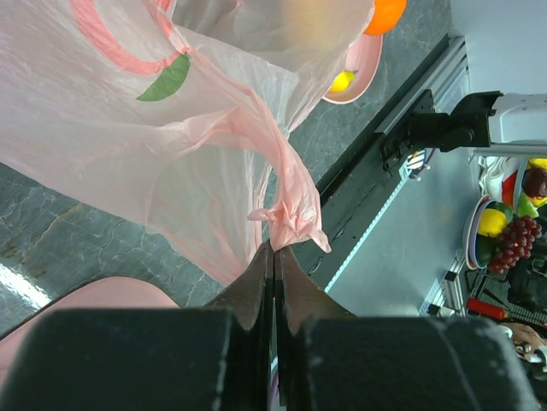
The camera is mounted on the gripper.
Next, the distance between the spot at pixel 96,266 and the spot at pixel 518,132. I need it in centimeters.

57.0 cm.

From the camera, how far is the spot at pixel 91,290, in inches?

11.2 in.

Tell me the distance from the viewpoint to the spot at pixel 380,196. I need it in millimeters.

598 mm.

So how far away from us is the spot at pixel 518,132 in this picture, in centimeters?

48.4 cm.

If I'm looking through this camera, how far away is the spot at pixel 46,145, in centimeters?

23.6 cm.

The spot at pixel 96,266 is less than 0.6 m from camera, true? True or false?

True.

